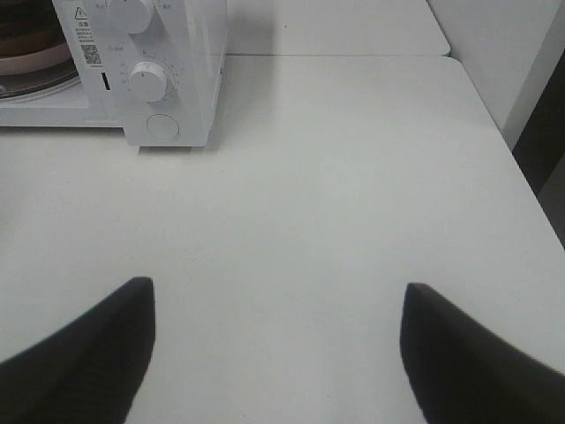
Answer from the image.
<question>Suppose a sheet of paper hides the photo's left half. Would most of the round button seen at [161, 125] be hidden?</question>
<answer>yes</answer>
<question>Which way should the round button seen at [161, 125] slide to reach the farther side edge of the photo, left or right?</question>
<answer>right</answer>
